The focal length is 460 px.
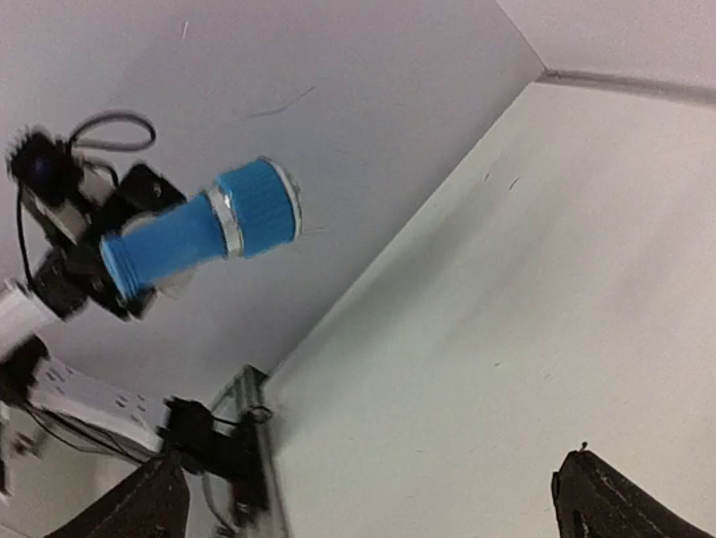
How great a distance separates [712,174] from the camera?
0.342 meters

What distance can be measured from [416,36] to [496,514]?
639mm

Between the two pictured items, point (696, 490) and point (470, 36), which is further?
point (470, 36)

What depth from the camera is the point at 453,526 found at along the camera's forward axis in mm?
359

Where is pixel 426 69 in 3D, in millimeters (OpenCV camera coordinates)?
(106, -310, 660)

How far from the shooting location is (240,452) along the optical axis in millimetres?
625

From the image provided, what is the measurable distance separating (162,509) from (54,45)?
26.81 inches

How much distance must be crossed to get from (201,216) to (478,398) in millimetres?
353

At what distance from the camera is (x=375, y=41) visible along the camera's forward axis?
0.624 m

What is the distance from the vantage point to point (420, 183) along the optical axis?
2.410 feet

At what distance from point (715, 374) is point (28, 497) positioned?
3.863ft

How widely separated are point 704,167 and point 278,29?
566 mm

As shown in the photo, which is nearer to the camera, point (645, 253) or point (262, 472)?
point (645, 253)

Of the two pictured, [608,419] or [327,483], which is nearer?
[608,419]

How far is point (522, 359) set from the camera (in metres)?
0.417

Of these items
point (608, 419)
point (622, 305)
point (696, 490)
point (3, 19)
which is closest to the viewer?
point (696, 490)

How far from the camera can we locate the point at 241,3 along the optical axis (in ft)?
1.820

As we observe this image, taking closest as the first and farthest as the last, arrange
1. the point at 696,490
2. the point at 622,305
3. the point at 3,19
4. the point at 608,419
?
1. the point at 696,490
2. the point at 608,419
3. the point at 622,305
4. the point at 3,19

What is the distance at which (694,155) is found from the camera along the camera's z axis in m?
0.370

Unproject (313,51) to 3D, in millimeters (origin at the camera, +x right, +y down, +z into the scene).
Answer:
(-67, -315, 608)

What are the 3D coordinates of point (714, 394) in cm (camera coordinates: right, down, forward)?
(25.7, 9.3, 25.3)

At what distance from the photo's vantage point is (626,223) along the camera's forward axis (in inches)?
15.86

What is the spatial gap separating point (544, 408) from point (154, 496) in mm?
359
